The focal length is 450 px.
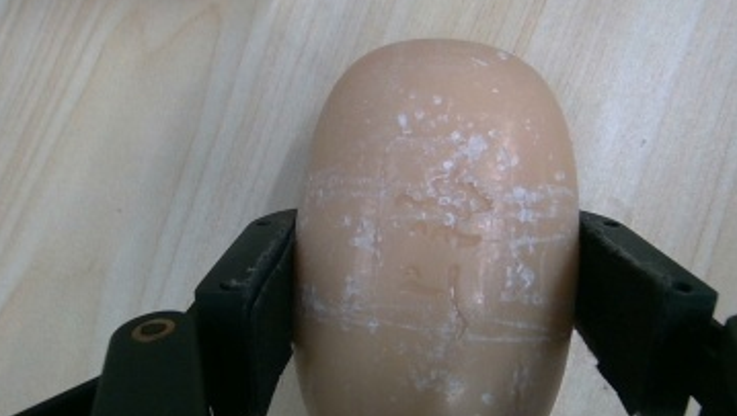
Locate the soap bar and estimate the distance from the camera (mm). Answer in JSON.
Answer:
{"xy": [440, 244], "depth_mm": 72}

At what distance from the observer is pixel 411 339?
7.1cm

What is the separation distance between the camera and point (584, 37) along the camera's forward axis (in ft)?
0.405

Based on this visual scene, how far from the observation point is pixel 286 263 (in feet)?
0.269

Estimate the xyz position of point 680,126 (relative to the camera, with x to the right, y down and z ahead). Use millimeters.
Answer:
(88, -23, 121)

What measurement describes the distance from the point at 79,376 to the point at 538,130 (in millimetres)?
139

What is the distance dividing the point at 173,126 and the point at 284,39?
0.040 meters

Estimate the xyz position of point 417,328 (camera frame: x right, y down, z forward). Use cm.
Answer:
(0.8, 1.9, 7.1)

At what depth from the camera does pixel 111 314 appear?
13.0cm

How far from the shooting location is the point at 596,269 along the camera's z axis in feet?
0.265

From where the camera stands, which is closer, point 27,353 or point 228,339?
point 228,339

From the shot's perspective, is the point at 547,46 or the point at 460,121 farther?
the point at 547,46

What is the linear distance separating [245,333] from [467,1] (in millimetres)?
108

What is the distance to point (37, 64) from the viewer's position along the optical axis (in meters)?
0.135

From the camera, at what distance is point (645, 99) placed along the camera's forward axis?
0.122 meters

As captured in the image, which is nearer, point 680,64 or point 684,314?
point 684,314

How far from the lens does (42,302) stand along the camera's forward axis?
0.433ft

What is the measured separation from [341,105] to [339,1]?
0.197 feet
